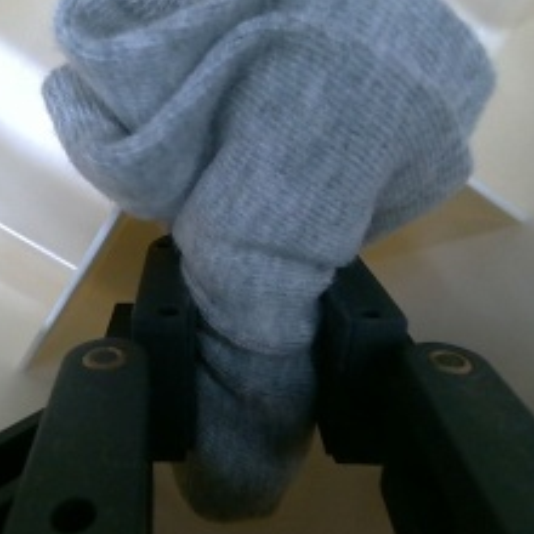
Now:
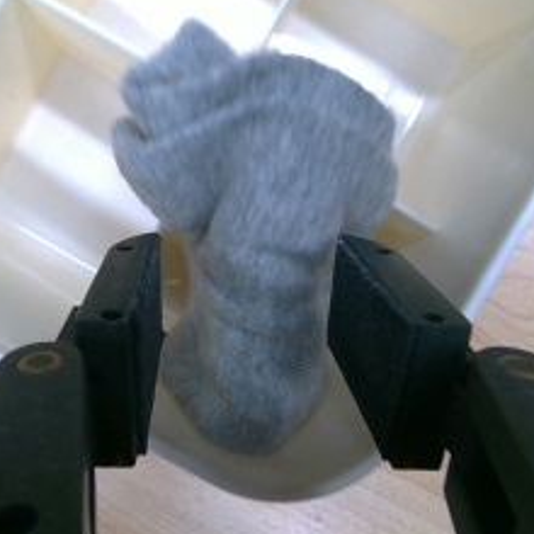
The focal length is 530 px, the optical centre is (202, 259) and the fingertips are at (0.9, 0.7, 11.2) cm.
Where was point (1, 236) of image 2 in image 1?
out of view
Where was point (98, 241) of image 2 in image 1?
[54, 215]
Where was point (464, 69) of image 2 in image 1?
out of view
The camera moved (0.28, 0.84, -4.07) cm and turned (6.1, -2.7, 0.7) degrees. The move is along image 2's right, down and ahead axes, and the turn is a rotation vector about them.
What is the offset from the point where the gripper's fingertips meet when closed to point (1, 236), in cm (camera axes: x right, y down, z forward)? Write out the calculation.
In image 1: out of view, so can't triangulate
Depth by eye ≈ 16.6 cm
Right of the camera = (x − centre x) × depth ÷ focal length = (1 − 202) × 16.6 ÷ 530 = -6.3 cm
Down from the camera = (y − centre y) × depth ÷ focal length = (236 − 259) × 16.6 ÷ 530 = -0.7 cm
Offset = (right, down, depth) − fingertips = (-6.3, -0.7, 16.6) − (0.9, 0.7, 11.2) = (-7.2, -1.4, 5.4) cm
Between the fingers? no
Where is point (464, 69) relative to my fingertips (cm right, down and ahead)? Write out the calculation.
In image 1: out of view, so can't triangulate
Depth by eye ≈ 16.2 cm
Right of the camera = (x − centre x) × depth ÷ focal length = (464 − 202) × 16.2 ÷ 530 = 8.0 cm
Down from the camera = (y − centre y) × depth ÷ focal length = (69 − 259) × 16.2 ÷ 530 = -5.8 cm
Offset = (right, down, depth) − fingertips = (8.0, -5.8, 16.2) − (0.9, 0.7, 11.2) = (7.1, -6.5, 5.0) cm
Between the fingers? no
